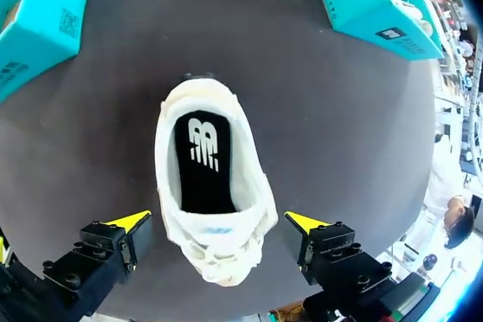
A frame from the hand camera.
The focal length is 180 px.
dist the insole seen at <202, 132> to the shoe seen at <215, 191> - 0.069 m
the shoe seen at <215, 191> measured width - 0.091 m
